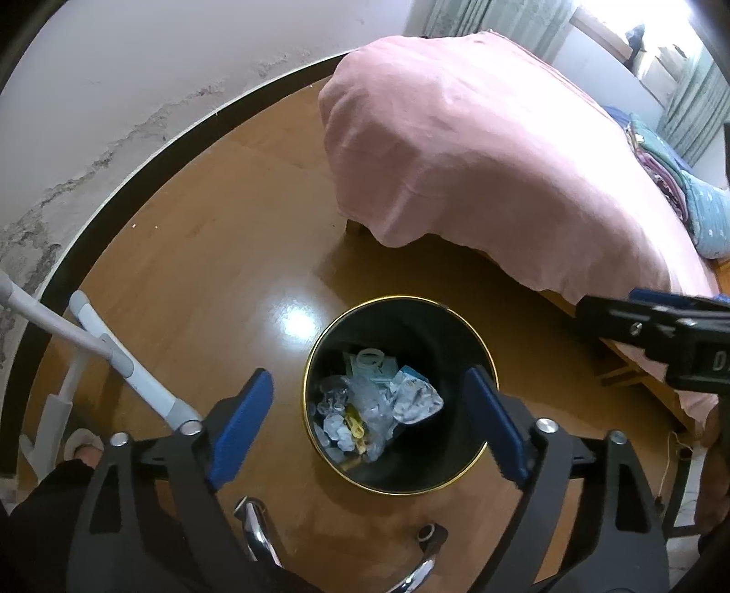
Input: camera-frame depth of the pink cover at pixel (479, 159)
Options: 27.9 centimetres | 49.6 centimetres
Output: 27.9 centimetres
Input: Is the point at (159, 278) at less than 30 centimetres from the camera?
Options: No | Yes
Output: No
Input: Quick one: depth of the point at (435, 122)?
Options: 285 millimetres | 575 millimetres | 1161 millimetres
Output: 285 millimetres
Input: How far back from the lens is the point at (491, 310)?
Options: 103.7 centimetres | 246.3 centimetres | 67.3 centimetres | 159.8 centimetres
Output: 67.3 centimetres
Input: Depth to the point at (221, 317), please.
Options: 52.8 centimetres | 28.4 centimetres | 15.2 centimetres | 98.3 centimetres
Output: 52.8 centimetres
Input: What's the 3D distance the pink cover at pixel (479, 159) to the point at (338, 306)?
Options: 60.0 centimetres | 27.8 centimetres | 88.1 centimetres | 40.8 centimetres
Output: 40.8 centimetres
